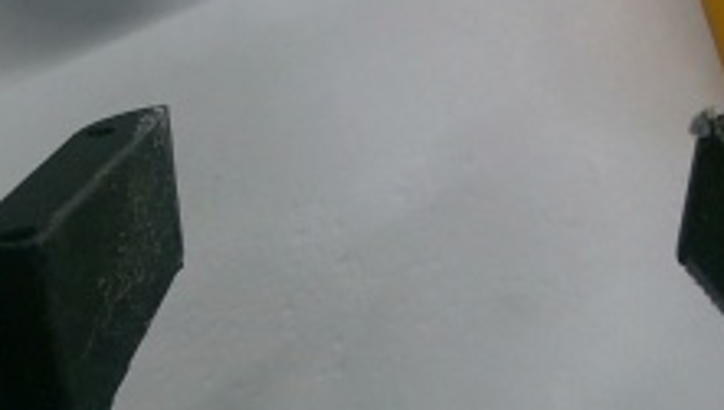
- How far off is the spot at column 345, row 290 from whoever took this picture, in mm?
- The estimated depth of the spot at column 345, row 290 from the camera is 162 mm.
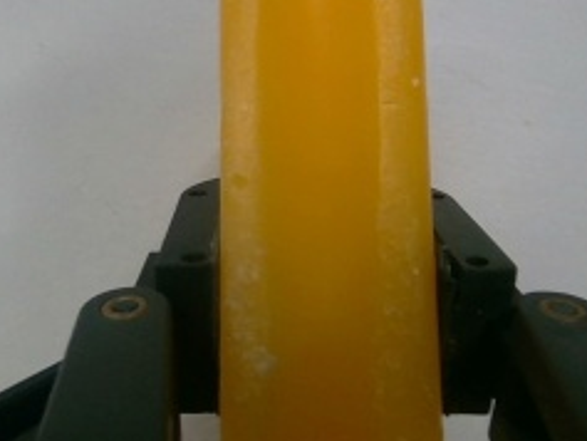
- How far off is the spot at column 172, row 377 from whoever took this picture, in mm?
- The estimated depth of the spot at column 172, row 377 from the camera is 64 mm.
